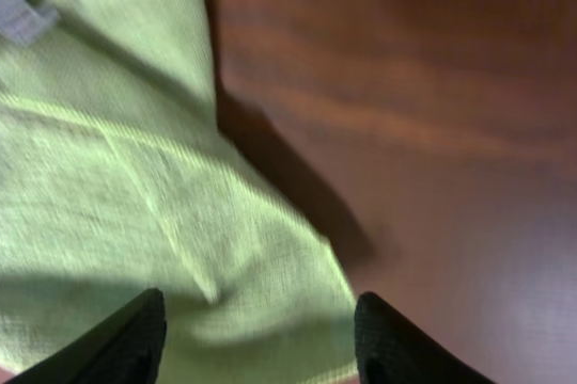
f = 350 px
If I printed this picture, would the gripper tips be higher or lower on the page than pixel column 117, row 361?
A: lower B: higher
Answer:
B
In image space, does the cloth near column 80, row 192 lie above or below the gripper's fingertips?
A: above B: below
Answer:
A
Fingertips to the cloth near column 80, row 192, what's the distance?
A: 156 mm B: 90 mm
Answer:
A
